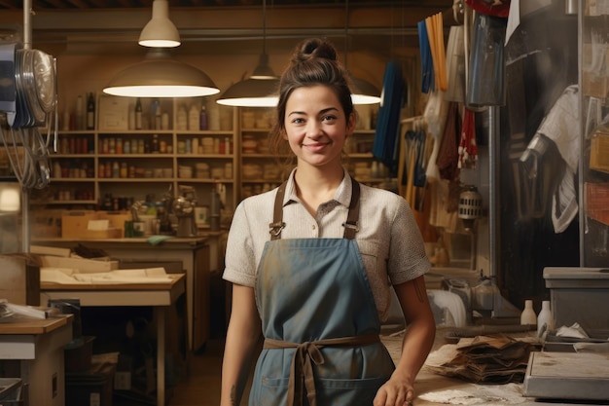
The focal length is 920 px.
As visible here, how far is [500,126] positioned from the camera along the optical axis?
4.69 meters

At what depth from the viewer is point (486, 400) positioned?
78.6 inches

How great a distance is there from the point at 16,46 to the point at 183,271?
3764mm

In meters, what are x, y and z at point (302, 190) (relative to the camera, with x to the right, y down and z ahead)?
(-0.01, -0.03, 2.10)

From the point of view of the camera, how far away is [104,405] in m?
5.12

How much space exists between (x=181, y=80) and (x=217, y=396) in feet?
7.28

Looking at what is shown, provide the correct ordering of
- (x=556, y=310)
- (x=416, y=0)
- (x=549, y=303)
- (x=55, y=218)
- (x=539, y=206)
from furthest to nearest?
1. (x=55, y=218)
2. (x=416, y=0)
3. (x=539, y=206)
4. (x=549, y=303)
5. (x=556, y=310)

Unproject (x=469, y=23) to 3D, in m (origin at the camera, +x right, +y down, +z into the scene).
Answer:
(0.70, -0.76, 3.92)

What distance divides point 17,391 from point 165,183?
26.6 feet

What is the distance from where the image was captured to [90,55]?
1109cm

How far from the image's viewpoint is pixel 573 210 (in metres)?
3.80

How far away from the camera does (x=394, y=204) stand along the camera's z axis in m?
2.05

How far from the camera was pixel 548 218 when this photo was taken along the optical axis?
4.26 metres

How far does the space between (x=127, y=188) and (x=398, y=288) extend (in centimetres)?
940

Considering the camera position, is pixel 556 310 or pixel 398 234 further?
pixel 556 310

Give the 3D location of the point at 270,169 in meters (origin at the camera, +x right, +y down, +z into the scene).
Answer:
(-0.40, -0.39, 10.91)

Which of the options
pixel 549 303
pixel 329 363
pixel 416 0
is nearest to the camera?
pixel 329 363

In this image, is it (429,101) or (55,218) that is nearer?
(429,101)

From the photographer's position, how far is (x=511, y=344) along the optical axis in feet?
7.75

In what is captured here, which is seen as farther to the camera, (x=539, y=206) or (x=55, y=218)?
(x=55, y=218)

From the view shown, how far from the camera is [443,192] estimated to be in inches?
233

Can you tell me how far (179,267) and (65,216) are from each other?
5.29 feet

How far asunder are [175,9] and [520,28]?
23.0 feet
